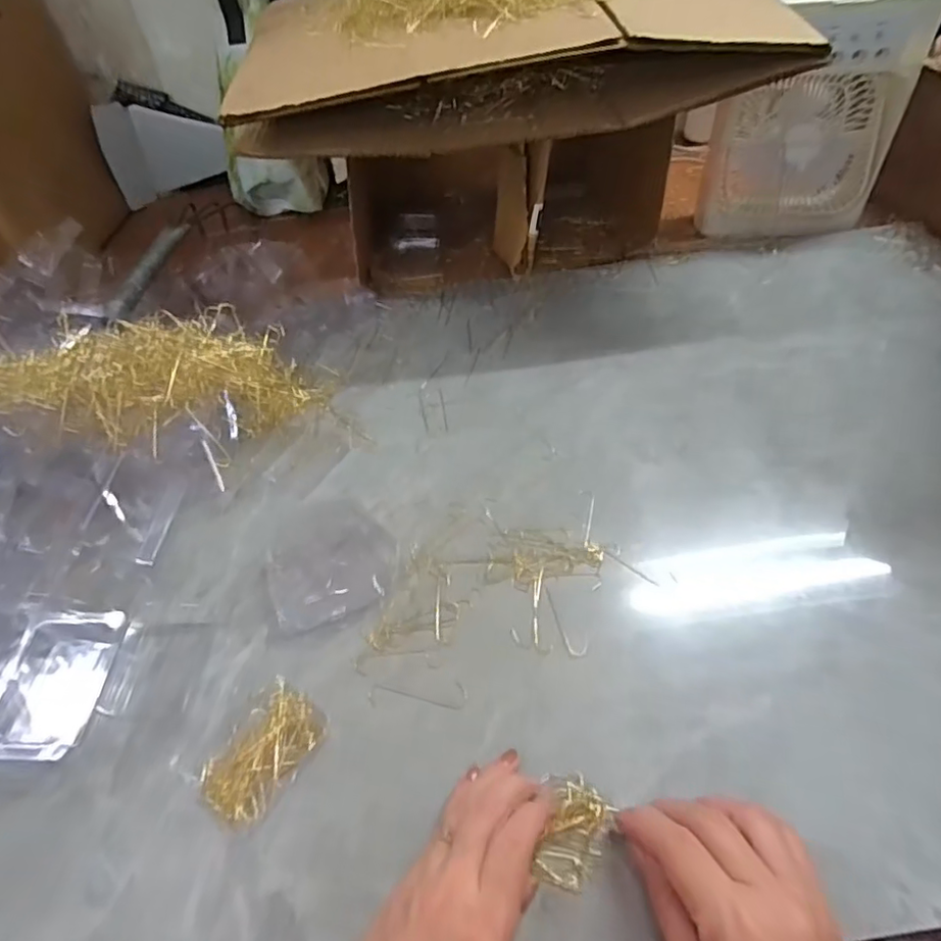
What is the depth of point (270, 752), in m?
0.36
